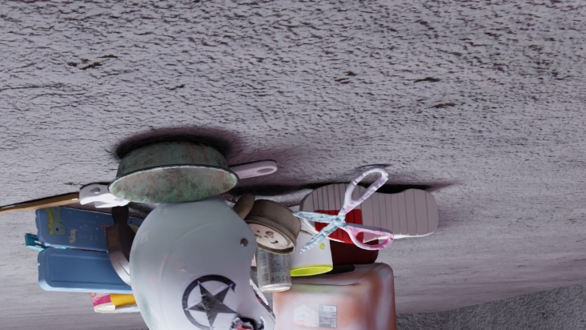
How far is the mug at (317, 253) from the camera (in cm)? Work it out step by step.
Edges: (303, 222), (303, 276)
Actual size parallel to the image plane ≈ 8.9 cm
Apparent size = 276 - 222 = 54 px
Focal length ≈ 730 px
Depth = focal length · actual size / apparent size = 730 · 8.9 / 54 = 120.3 cm
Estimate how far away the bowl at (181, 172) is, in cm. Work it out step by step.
Edges: (108, 185), (238, 180)
Actual size parallel to the image plane ≈ 15.6 cm
Apparent size = √((238 - 108)² + (185 - 180)²) = 130 px
Depth = focal length · actual size / apparent size = 730 · 15.6 / 130 = 87.6 cm
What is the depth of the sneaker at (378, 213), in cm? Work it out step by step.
Edges: (300, 209), (438, 220)
Actual size parallel to the image plane ≈ 21.8 cm
Apparent size = √((438 - 300)² + (220 - 209)²) = 138 px
Depth = focal length · actual size / apparent size = 730 · 21.8 / 138 = 115.3 cm
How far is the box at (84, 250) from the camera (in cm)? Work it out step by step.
Edges: (36, 212), (131, 292)
Actual size parallel to the image plane ≈ 18.7 cm
Apparent size = √((131 - 36)² + (292 - 212)²) = 124 px
Depth = focal length · actual size / apparent size = 730 · 18.7 / 124 = 110.1 cm
